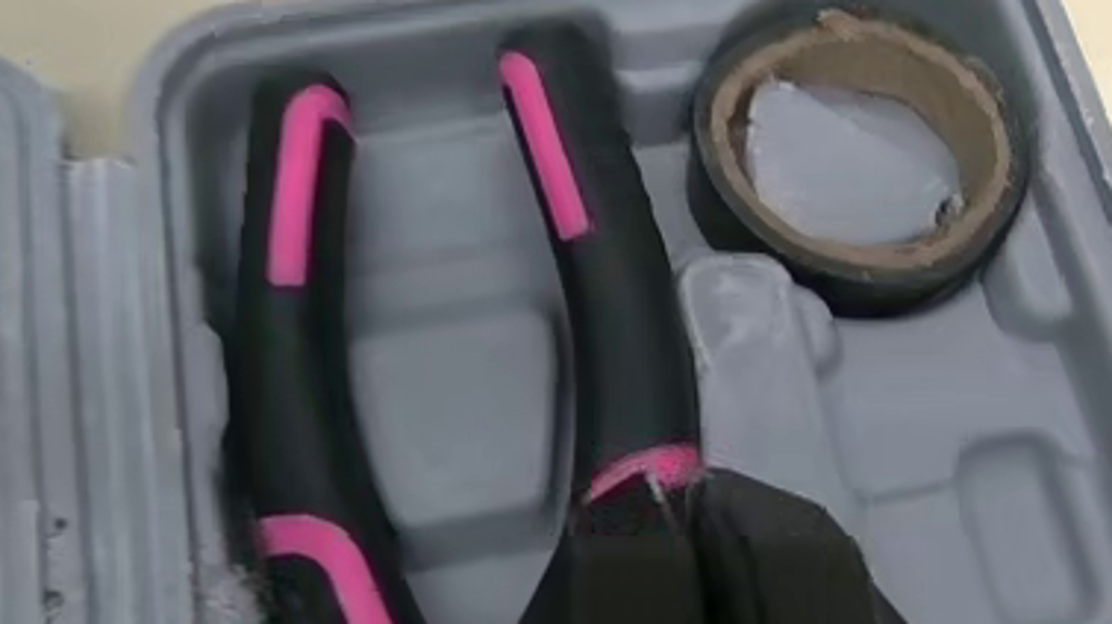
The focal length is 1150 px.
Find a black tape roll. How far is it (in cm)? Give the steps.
Location: (889, 57)
Edge pixels: (703, 75), (1000, 237)
Span in the image = sqrt((1000 - 703)^2 + (237 - 75)^2) = 338 px
True span ≈ 4.4 cm
Depth = focal length * true span / span in the image = 1150 * 4.4 / 338 = 15.0 cm
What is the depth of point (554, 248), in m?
0.141
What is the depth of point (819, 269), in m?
0.142
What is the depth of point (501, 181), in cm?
15.5
